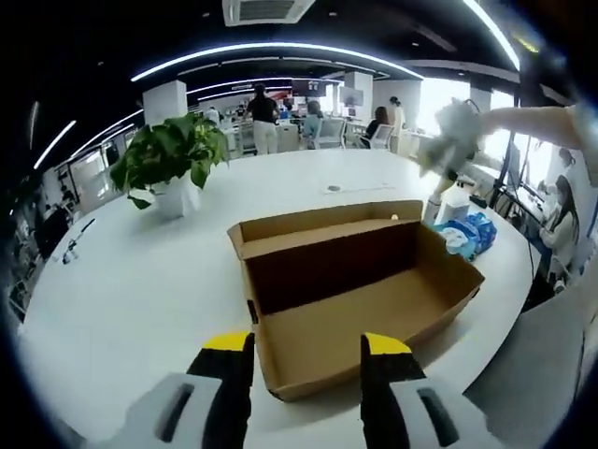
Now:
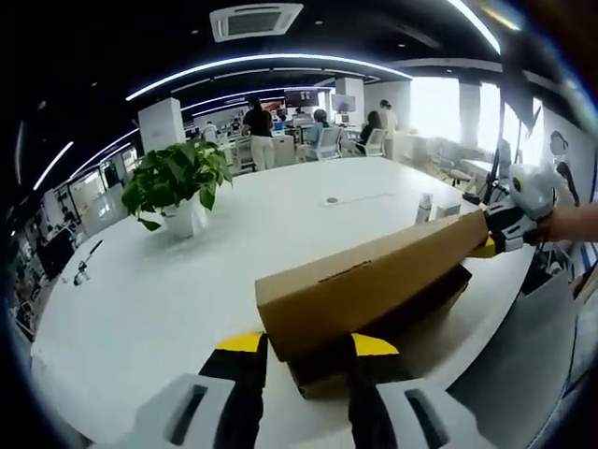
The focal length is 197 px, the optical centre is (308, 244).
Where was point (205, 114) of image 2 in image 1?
[210, 99]
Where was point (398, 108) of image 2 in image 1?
[407, 107]
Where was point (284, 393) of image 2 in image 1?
[266, 400]
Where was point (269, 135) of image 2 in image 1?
[273, 121]
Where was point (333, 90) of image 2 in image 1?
[341, 83]
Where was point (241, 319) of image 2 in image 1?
[223, 310]
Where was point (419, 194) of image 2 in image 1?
[426, 189]
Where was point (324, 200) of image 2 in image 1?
[326, 188]
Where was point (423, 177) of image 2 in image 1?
[430, 174]
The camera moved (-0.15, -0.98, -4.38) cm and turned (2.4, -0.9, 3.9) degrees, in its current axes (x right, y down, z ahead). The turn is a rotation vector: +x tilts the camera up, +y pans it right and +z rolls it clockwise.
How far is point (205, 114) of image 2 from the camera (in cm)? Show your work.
In image 1: (210, 99)
Lens distortion: too large to triangulate
Depth ≈ 463.7 cm
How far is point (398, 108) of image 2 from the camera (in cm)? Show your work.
In image 1: (407, 107)
Lens distortion: too large to triangulate
Depth ≈ 386.6 cm
